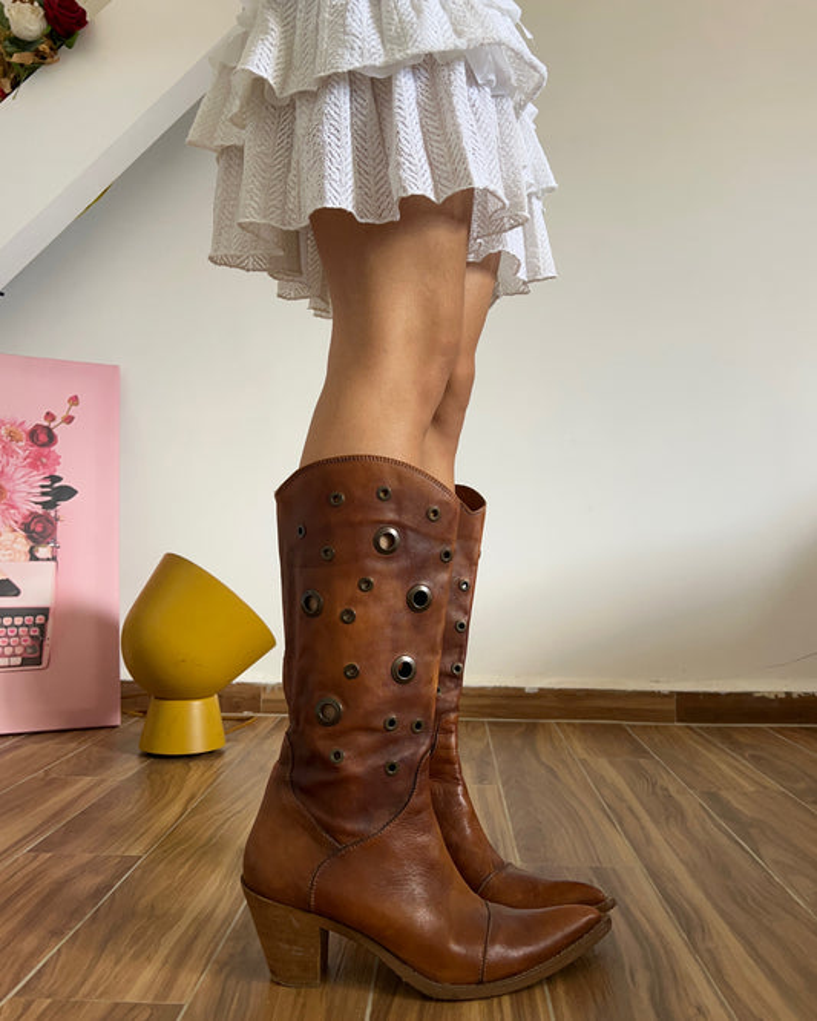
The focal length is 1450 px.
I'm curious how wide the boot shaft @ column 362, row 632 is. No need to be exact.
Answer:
roughly 12 cm
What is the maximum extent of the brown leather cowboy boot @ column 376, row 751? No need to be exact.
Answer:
roughly 40 cm
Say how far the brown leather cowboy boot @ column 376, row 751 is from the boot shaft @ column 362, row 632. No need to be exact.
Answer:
roughly 9 cm
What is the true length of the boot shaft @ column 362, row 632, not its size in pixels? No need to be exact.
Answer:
roughly 29 cm
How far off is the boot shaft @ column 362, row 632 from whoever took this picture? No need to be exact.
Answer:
roughly 108 cm
